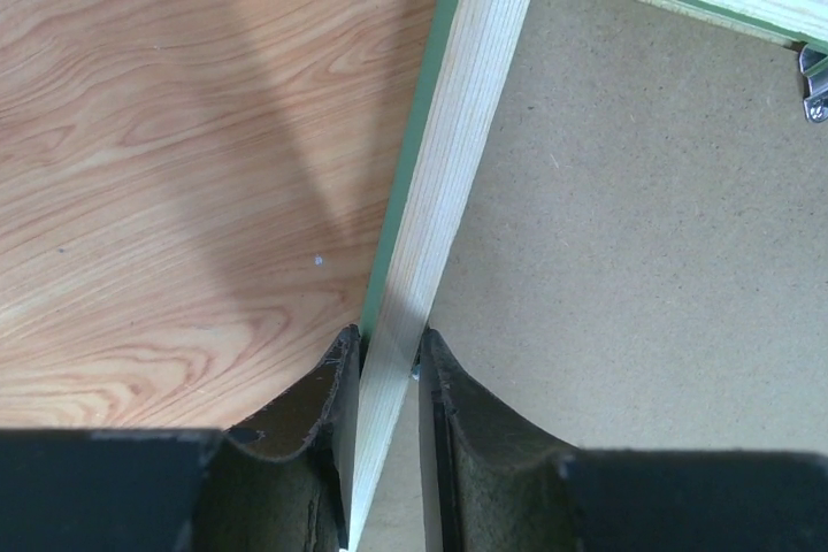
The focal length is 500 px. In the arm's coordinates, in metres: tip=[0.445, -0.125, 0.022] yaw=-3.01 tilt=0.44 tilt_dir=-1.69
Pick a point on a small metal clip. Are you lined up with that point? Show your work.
Small metal clip: pixel (817, 62)
Where the gripper would land: (389, 339)
Error right in the image ≈ 0.109 m
Error up in the image ≈ 0.077 m
Image right, in the arm's axes = (cos(yaw), sin(yaw)) = (cos(-3.01), sin(-3.01)) = (-0.991, -0.131)
Image up, in the arm's axes = (-sin(yaw), cos(yaw)) = (0.131, -0.991)
Move = error right × image right + error up × image up = 0.109 × (-0.991, -0.131) + 0.077 × (0.131, -0.991) = (-0.098, -0.091) m
Goal = tip + move = (0.445, -0.125) + (-0.098, -0.091) = (0.347, -0.216) m
Distance to move = √((-0.098)² + (-0.091)²) = 0.134 m
Lined up (within 0.02 m)? 0.134 ≥ 0.02, so no
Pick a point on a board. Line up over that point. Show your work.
Board: pixel (150, 143)
Where the gripper would land: (389, 339)
Error right in the image ≈ -0.060 m
Error up in the image ≈ 0.056 m
Image right, in the arm's axes = (cos(yaw), sin(yaw)) = (cos(-3.01), sin(-3.01)) = (-0.991, -0.131)
Image up, in the arm's axes = (-sin(yaw), cos(yaw)) = (0.131, -0.991)
Move = error right × image right + error up × image up = -0.060 × (-0.991, -0.131) + 0.056 × (0.131, -0.991) = (0.067, -0.048) m
Goal = tip + move = (0.445, -0.125) + (0.067, -0.048) = (0.512, -0.173) m
Distance to move = √(0.067² + (-0.048)²) = 0.082 m
Lined up to begin with (within 0.02 m)? 0.082 ≥ 0.02, so no
